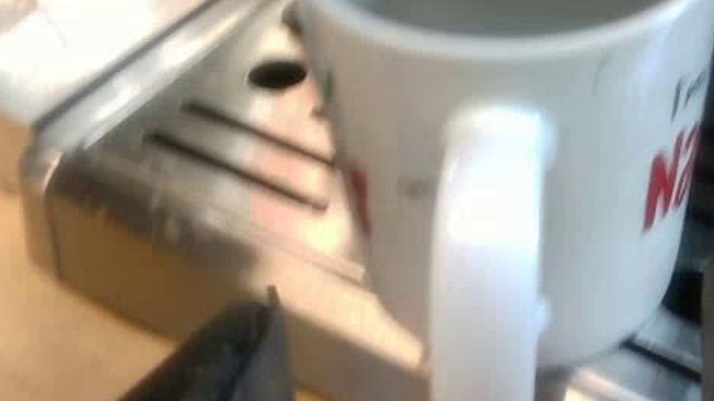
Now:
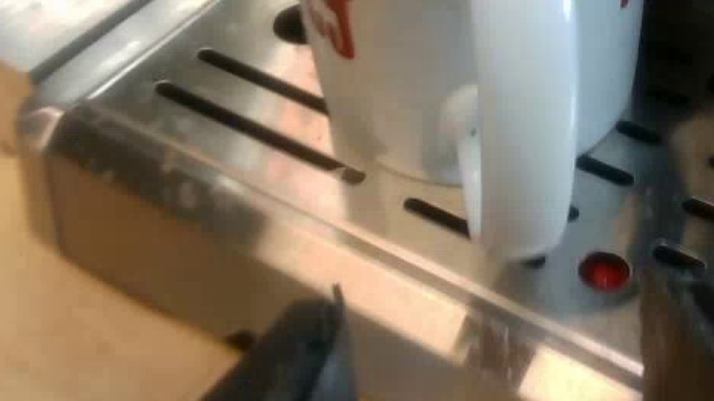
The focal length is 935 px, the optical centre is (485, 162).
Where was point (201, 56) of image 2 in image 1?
[188, 103]
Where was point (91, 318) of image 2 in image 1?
[85, 343]
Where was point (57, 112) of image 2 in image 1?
[56, 158]
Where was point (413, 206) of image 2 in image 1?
hidden
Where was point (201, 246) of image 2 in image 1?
[187, 272]
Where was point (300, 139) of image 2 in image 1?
[280, 179]
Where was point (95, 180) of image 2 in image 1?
[92, 215]
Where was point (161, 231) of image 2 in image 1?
[151, 259]
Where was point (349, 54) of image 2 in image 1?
moved
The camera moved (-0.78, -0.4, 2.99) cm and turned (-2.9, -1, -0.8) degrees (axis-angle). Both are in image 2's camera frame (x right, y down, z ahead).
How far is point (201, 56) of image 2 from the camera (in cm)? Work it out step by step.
In image 1: (188, 103)
Lens distortion: small
Corrected for the turn = (188, 103) rotated by (2.9, 1, 0.8) degrees = (206, 52)
Disparity in x = 206 - 201 = 5 px, too small to triangulate
Depth ≈ 25.2 cm
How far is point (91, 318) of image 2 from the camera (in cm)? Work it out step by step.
In image 1: (85, 343)
Lens distortion: small
Corrected for the turn = (85, 343) rotated by (2.9, 1, 0.8) degrees = (105, 288)
Disparity in y = 288 - 318 = -30 px
Pixels from centre = 288 - 162 = 126 px
Depth = (focal length · move down - pixels from centre · move ahead) / disparity = (935 · (-0.4) - 126 · 2.99) / (-30) = (-374 - 376.74) / (-30) = -750.74 / (-30) = 25.0 cm
